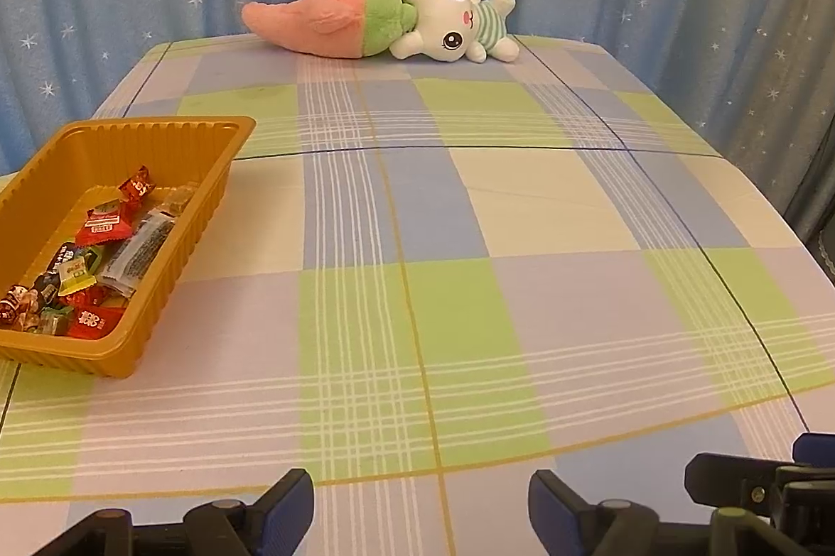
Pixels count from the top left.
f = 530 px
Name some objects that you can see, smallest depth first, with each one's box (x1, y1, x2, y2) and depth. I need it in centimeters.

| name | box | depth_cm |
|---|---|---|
| wrapped candy | [38, 307, 73, 336] | 30.5 |
| wrapped candy | [67, 307, 125, 339] | 30.6 |
| wrapped candy | [11, 290, 42, 332] | 31.3 |
| wrapped candy | [33, 271, 60, 308] | 32.7 |
| wrapped candy | [56, 246, 103, 297] | 32.9 |
| wrapped candy | [63, 283, 109, 309] | 34.1 |
| wrapped candy | [97, 210, 175, 298] | 34.6 |
| wrapped candy | [75, 200, 137, 246] | 36.5 |
| wrapped candy | [119, 165, 155, 206] | 41.6 |
| wrapped candy | [154, 184, 197, 218] | 41.7 |

